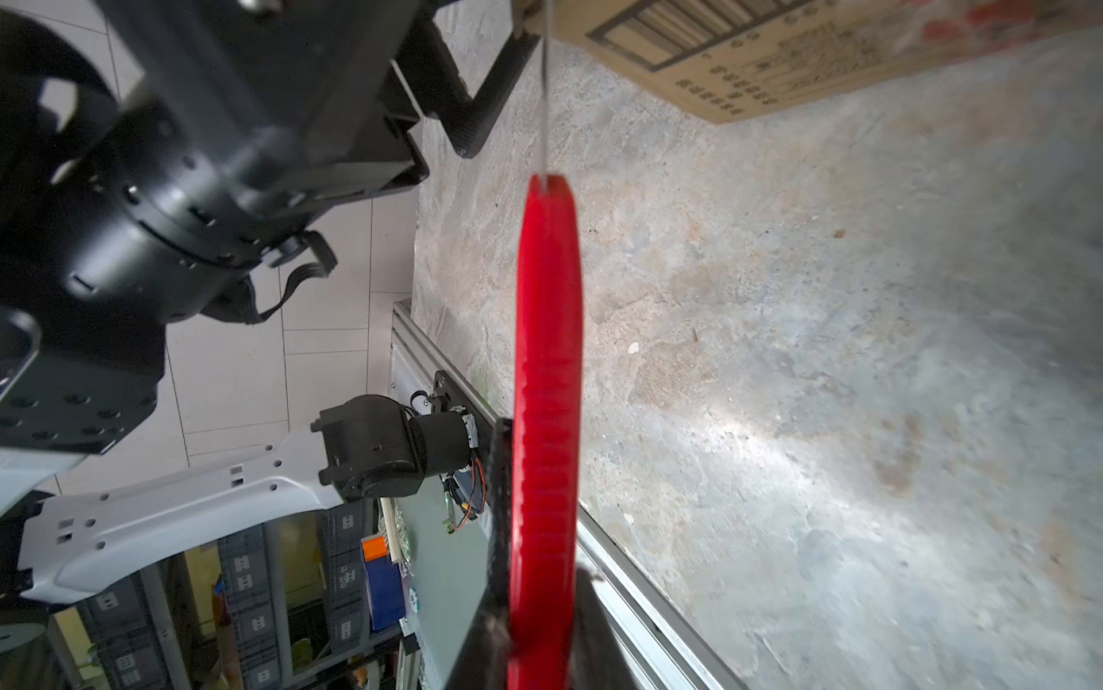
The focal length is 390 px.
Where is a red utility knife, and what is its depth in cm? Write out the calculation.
Location: (537, 607)
Endpoints: (513, 432), (579, 434)
Apparent size = √((579 - 513)² + (434 - 432)²) = 66 px
True size ≈ 1.1 cm
Distance = focal length · true size / apparent size = 390 · 1.1 / 66 = 6.5 cm
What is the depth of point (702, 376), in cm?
21.6
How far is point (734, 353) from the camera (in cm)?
20.1
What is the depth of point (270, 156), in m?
0.07
